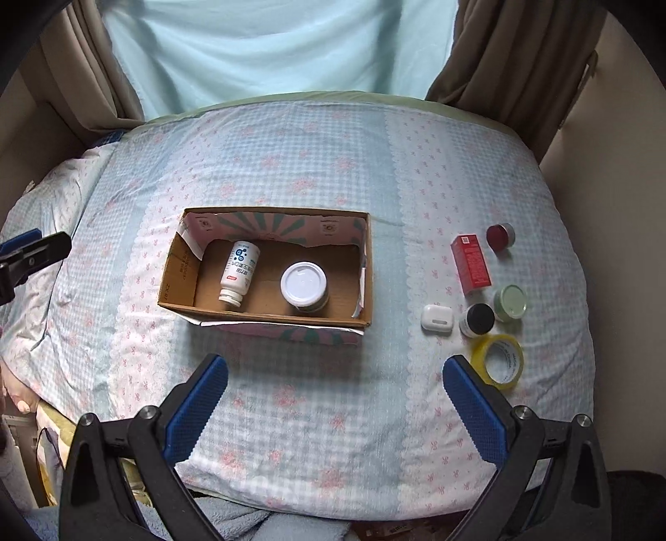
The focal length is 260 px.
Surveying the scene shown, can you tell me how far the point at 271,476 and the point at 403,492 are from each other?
0.21 meters

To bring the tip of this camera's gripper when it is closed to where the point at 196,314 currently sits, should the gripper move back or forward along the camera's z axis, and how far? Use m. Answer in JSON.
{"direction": "forward", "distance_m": 0.194}

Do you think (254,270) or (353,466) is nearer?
(353,466)

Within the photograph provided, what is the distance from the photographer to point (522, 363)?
1.087ft

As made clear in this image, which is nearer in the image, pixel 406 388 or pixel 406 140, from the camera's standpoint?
pixel 406 388

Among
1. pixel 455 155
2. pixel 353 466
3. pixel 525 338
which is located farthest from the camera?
pixel 455 155

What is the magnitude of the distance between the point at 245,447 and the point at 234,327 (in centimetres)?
20.0

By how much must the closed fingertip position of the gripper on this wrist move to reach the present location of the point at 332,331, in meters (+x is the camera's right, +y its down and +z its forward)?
(-0.002, 0.023, 0.194)

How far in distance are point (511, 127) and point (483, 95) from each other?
19.1 centimetres

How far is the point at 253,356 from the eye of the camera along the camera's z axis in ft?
1.27

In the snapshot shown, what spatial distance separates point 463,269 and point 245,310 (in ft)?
1.27

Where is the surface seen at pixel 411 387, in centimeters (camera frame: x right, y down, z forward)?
(12.5, 16.4, 36.9)

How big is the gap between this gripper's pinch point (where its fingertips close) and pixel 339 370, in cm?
27.1

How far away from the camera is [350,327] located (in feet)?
1.04

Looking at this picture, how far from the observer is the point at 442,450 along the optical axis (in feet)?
1.06

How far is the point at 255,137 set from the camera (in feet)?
1.82

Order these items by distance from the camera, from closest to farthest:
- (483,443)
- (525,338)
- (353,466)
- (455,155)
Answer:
(483,443)
(353,466)
(525,338)
(455,155)

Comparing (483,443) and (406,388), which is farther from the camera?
(406,388)

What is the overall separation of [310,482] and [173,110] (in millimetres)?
1412

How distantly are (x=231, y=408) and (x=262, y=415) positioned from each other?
0.06 m

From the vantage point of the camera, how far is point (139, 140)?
594 mm

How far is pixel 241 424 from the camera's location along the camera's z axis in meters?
0.35

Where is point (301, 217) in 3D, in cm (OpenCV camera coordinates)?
(-4.8, -10.0, 37.3)

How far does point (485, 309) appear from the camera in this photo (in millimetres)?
369

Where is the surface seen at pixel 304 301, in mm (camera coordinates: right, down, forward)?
(-42, 25, 365)

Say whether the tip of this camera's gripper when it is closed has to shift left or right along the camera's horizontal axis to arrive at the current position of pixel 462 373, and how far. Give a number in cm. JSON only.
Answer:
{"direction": "right", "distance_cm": 5.2}

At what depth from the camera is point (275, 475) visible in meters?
0.32
